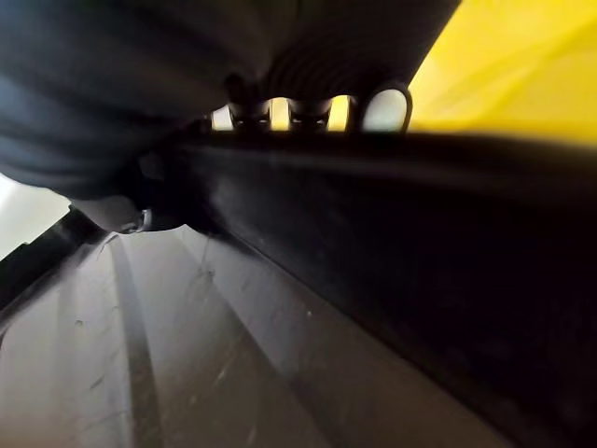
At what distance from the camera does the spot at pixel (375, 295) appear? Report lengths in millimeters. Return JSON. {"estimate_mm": 64}
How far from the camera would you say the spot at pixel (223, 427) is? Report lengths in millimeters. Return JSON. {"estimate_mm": 71}
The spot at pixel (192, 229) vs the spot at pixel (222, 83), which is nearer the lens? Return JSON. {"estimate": "spot at pixel (222, 83)"}
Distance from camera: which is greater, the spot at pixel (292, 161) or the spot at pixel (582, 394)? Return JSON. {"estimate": "spot at pixel (292, 161)"}
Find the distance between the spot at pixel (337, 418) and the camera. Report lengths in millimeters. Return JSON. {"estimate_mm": 63}
